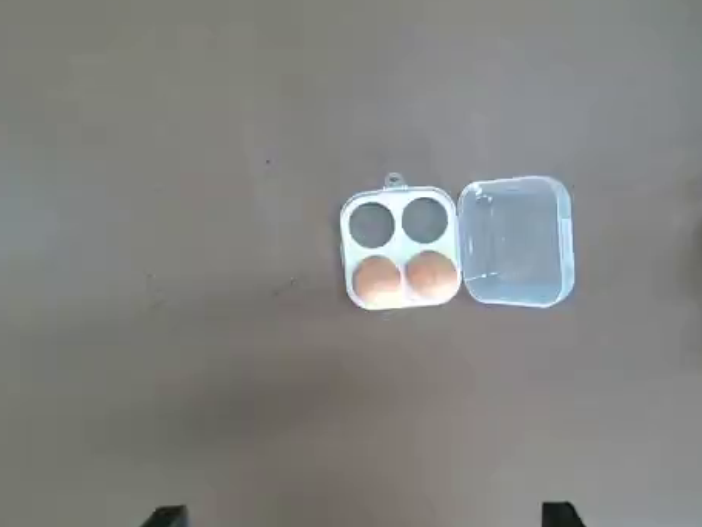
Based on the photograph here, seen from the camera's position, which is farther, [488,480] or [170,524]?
[488,480]

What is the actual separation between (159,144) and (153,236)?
3.32 inches

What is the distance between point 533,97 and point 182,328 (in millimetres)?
388

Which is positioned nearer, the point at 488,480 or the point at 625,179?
the point at 625,179

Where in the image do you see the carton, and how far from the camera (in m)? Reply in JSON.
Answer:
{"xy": [457, 244], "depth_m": 0.520}

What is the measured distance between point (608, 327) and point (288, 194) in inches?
12.83

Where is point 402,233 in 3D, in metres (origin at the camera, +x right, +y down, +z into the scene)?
(0.046, -0.026, 0.526)

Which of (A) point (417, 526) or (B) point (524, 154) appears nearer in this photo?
(B) point (524, 154)

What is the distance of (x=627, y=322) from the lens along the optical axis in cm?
54.4

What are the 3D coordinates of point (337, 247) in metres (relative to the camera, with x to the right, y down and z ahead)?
(-0.011, -0.014, 0.559)

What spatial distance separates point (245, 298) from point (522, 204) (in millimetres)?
267

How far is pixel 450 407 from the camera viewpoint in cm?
56.4

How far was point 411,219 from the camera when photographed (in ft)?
1.733

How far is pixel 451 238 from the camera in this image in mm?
520

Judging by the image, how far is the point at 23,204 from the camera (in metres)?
0.578

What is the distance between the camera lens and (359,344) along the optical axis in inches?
22.23

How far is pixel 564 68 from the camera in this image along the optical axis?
0.528 m

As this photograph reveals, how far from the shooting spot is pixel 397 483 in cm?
57.4
